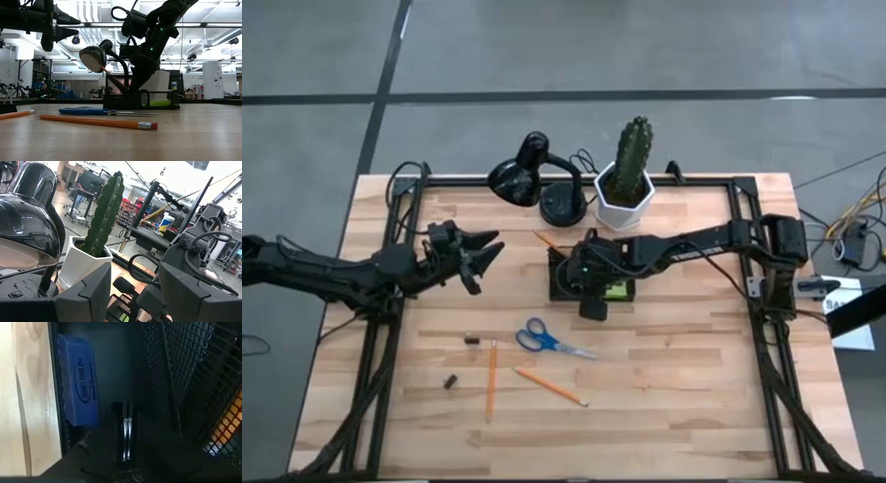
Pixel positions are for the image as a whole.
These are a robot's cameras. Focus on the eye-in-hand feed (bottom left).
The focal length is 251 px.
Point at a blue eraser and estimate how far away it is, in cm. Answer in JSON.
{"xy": [78, 390], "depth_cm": 13.1}
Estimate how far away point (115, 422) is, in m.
0.094
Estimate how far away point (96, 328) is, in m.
0.154
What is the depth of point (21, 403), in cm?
14.8
